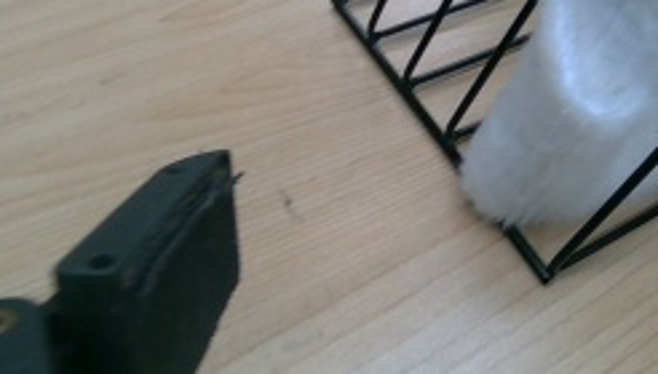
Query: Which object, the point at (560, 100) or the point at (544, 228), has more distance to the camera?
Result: In terms of distance to the camera, between the point at (560, 100) and the point at (544, 228) the larger belongs to the point at (544, 228).
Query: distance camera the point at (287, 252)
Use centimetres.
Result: From the viewpoint of this photo, the point at (287, 252) is 20.2 cm away.
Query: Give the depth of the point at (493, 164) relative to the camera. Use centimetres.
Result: Judging by eye, the point at (493, 164) is 18.1 cm from the camera.
